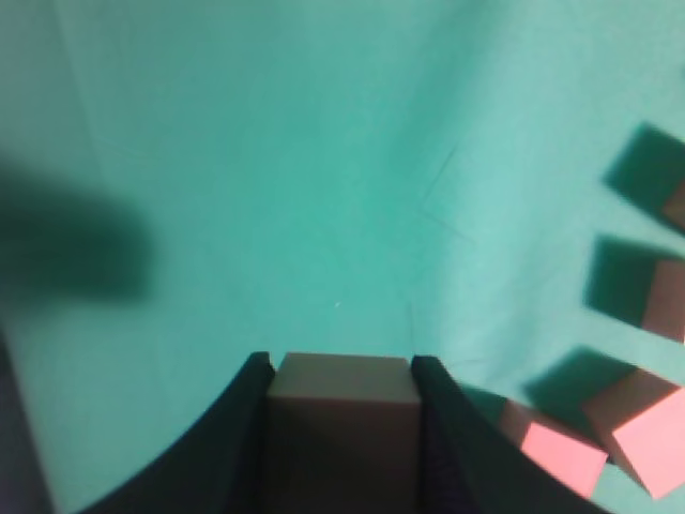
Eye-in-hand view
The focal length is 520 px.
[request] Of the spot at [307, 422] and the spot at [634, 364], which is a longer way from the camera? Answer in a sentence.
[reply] The more distant is the spot at [634, 364].
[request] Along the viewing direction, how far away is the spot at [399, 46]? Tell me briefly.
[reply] Approximately 22.2 centimetres.
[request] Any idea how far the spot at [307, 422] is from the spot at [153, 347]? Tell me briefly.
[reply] 14.9 centimetres or so.
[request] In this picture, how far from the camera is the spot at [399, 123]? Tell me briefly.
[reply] Looks like 22.1 centimetres.
